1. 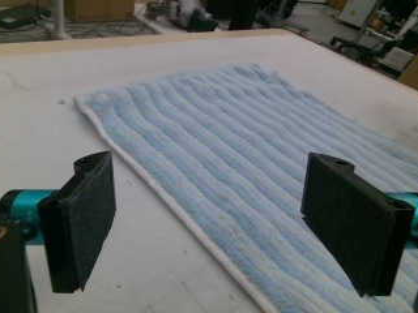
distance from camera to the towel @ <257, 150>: 24.4 centimeters
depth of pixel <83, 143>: 18.9 centimeters
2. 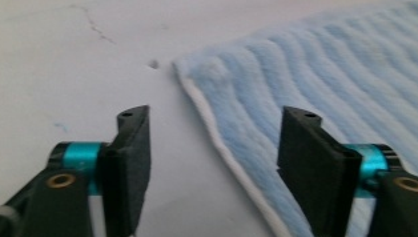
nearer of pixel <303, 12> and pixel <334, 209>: pixel <334, 209>
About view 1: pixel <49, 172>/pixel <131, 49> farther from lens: pixel <131, 49>
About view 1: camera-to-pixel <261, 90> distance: 34.9 centimeters
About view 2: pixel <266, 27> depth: 19.7 centimeters
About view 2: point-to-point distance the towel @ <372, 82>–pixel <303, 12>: 7.2 centimeters
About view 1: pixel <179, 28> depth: 222.9 centimeters
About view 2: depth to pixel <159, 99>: 14.2 centimeters
